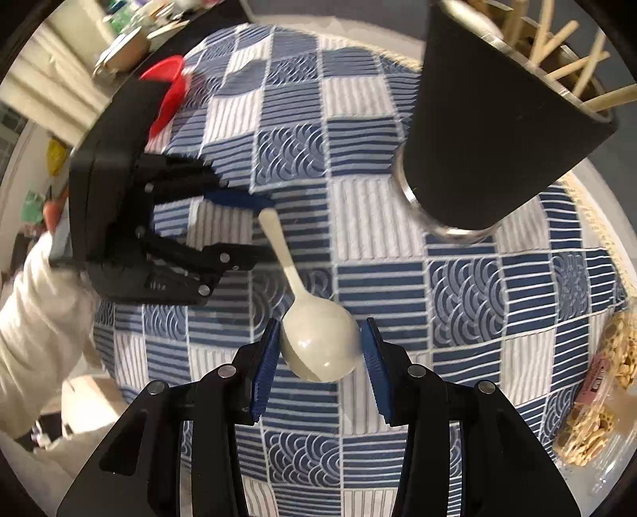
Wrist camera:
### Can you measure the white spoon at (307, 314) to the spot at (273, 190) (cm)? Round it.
14

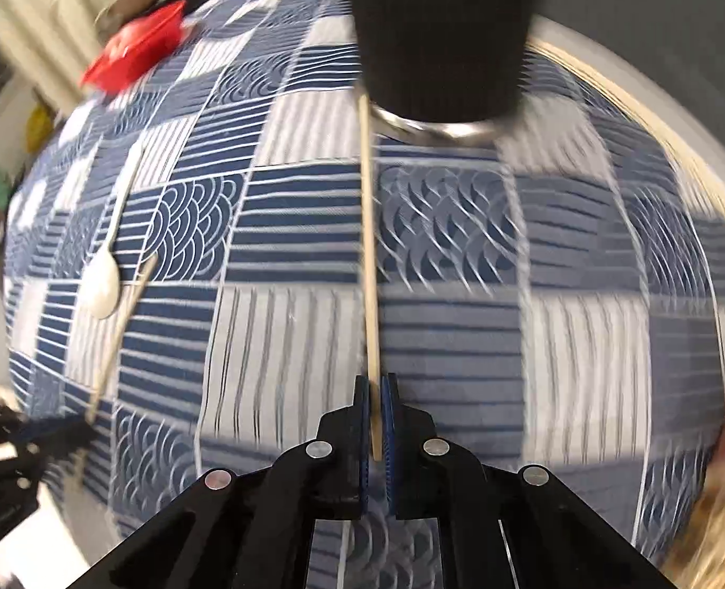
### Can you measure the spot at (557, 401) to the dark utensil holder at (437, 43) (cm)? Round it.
16

